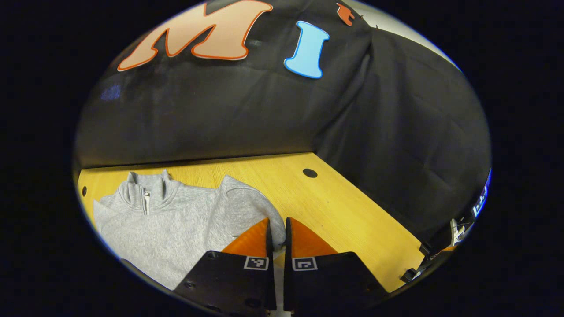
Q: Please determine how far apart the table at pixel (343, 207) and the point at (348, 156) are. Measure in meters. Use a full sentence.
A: The real-world distance between the table at pixel (343, 207) and the point at (348, 156) is approximately 0.323 meters.
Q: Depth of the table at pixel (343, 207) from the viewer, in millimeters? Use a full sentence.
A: Measured from the camera, the table at pixel (343, 207) is 352 millimeters away.
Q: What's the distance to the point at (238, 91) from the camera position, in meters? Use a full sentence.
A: The point at (238, 91) sits 0.286 meters from the camera.
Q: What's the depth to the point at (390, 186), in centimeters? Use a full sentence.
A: The point at (390, 186) lies at roughly 47.6 centimeters from the camera.
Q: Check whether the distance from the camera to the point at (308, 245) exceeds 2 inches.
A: yes
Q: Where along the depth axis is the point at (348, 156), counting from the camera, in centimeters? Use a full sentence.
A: Relative to the camera, the point at (348, 156) sits at a depth of 59.3 centimeters.
